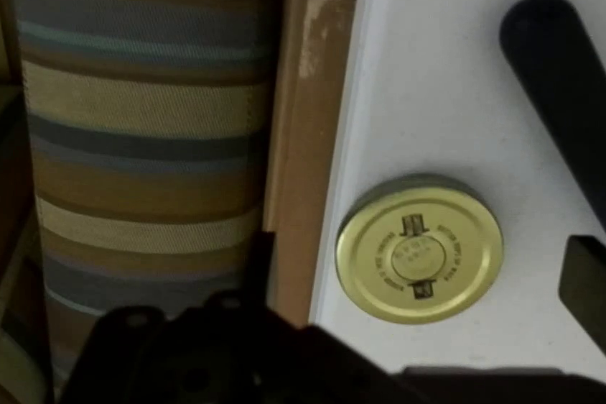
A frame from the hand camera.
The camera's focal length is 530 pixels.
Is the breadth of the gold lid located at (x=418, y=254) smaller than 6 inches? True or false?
True.
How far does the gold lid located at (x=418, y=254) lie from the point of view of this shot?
Estimated at 21.0 centimeters.
